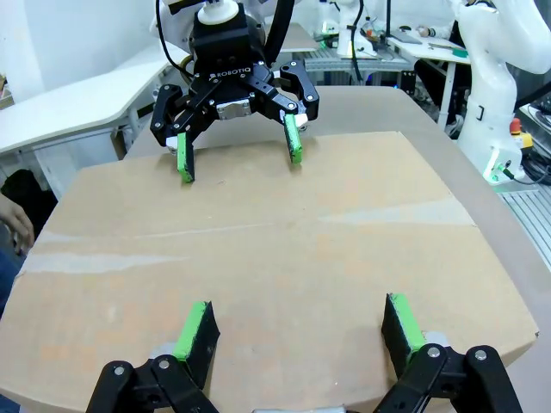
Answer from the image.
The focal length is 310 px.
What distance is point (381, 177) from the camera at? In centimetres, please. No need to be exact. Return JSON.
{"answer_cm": 23}

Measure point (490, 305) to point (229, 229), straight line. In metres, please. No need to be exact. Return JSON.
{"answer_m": 0.17}

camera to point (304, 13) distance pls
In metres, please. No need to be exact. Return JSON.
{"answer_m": 2.13}

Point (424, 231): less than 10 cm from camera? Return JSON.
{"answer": false}

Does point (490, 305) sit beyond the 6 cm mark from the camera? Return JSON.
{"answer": true}

